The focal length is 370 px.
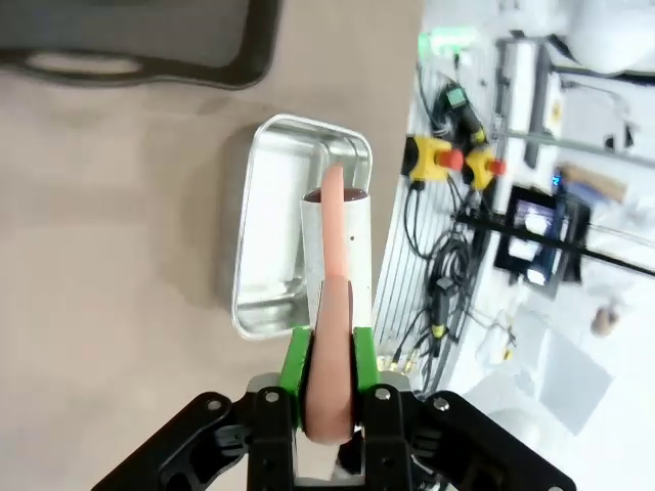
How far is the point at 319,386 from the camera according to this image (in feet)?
0.381

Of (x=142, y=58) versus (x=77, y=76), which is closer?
(x=77, y=76)

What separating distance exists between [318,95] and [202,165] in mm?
136

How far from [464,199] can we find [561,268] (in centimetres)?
39.3

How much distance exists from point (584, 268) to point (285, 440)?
72.88 inches

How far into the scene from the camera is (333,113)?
0.359 m

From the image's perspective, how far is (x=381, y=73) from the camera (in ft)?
1.265

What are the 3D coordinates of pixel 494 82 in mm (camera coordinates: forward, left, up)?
(850, -450, 451)

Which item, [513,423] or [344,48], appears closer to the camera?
[344,48]

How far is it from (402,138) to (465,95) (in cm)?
33.1

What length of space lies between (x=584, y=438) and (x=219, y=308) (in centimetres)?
198.5

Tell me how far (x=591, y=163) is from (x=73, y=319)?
6.016 ft

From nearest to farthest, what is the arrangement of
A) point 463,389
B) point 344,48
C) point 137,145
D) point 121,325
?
point 137,145 → point 121,325 → point 344,48 → point 463,389

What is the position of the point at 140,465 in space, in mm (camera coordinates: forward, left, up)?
(75, 47, -55)

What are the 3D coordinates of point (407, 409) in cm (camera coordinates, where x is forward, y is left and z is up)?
(10.3, -2.5, -4.8)

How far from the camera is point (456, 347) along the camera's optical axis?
1011 millimetres

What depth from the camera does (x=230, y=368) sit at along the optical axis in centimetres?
36.8

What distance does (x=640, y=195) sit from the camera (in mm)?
1178

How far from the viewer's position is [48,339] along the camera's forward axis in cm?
23.4

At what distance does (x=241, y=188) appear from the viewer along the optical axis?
0.924ft

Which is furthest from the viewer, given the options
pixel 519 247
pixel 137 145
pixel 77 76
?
pixel 519 247

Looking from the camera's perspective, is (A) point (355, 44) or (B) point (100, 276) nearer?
(B) point (100, 276)

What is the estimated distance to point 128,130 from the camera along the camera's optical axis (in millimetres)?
237
